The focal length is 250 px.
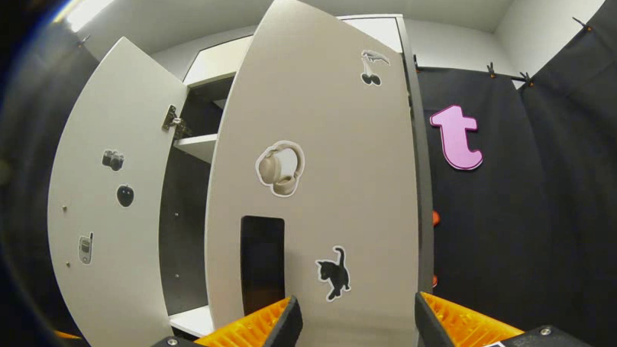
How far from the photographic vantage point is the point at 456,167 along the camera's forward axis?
0.672 m

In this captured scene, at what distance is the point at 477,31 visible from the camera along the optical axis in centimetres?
127.1

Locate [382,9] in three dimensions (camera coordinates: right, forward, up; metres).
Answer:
(0.491, 1.420, 1.451)

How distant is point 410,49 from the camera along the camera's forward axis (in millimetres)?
351

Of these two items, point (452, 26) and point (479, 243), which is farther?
point (452, 26)

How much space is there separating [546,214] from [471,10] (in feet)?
5.864

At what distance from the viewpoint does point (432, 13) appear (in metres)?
1.325

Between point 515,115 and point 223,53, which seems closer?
point 223,53

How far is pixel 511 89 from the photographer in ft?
2.276

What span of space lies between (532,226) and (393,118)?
2.332ft

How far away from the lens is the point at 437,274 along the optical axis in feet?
1.968

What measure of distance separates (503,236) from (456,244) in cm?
17.1

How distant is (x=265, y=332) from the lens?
4.07 inches

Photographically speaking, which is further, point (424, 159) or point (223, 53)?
point (223, 53)

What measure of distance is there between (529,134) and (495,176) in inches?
10.70

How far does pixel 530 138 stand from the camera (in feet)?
2.004

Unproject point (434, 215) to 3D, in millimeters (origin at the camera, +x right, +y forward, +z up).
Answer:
(380, 658, -147)

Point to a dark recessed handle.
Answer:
(263, 263)
